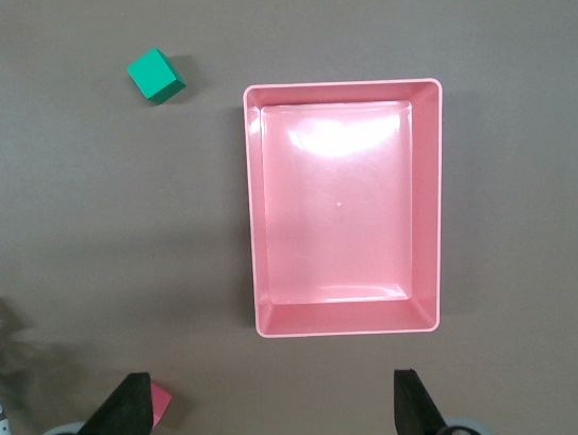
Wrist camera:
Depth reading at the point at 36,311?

0.653m

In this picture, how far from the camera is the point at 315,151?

0.610m

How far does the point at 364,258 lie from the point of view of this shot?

0.628m

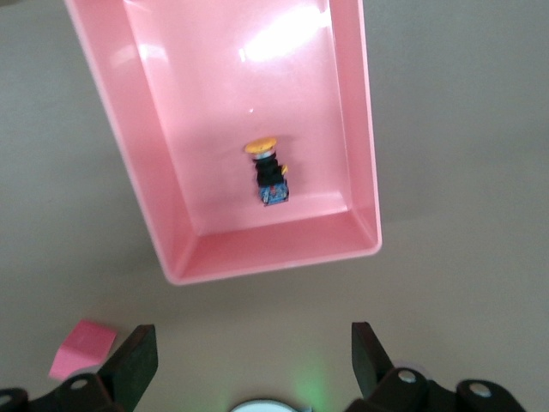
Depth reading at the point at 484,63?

0.382m

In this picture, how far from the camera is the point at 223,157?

0.428m

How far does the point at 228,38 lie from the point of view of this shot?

0.376m

